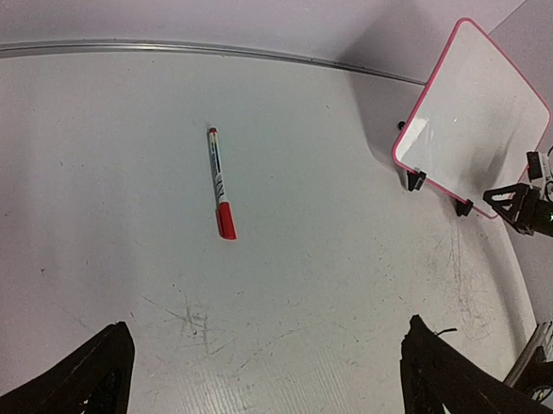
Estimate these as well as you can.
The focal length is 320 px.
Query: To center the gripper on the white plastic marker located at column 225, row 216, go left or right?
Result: Left
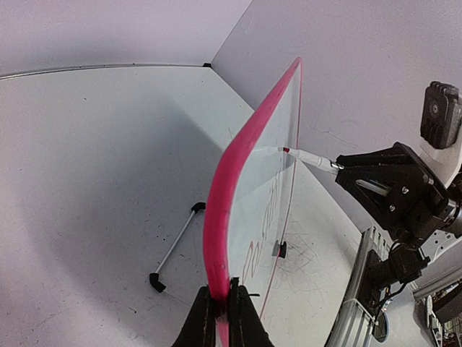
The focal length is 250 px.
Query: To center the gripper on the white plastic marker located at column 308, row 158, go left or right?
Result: Right
